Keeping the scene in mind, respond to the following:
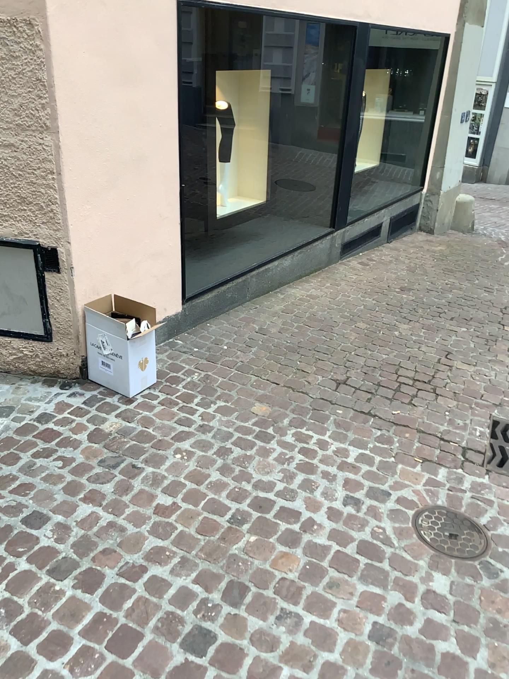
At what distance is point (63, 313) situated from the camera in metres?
2.87

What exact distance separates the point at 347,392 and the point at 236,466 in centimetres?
94

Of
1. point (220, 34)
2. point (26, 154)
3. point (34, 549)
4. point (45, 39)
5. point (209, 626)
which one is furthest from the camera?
point (220, 34)

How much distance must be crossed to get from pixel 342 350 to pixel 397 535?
163cm

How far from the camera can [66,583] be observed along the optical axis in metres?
1.84

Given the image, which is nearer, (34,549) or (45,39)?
(34,549)

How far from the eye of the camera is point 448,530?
221 cm

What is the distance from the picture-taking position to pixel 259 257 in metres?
4.42

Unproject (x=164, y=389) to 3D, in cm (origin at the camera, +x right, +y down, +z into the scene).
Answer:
(-47, 31, 300)

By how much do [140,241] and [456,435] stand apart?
1940 mm

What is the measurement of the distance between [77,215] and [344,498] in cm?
176

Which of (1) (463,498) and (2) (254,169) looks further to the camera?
(2) (254,169)

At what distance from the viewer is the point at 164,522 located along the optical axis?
2.13m

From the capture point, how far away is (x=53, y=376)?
303 centimetres

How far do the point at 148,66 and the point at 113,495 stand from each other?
6.57 ft

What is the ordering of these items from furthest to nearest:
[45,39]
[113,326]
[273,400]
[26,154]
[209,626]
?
[273,400] > [113,326] > [26,154] > [45,39] > [209,626]

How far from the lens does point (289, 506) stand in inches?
88.7

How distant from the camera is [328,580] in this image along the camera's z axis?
6.32 feet

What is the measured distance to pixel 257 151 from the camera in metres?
4.38

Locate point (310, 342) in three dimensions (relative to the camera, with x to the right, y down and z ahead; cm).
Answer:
(37, 7, 369)

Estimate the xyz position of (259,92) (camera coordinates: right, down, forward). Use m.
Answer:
(0.05, -1.80, 4.24)

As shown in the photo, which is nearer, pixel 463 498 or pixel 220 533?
pixel 220 533

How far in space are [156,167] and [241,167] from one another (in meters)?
1.44
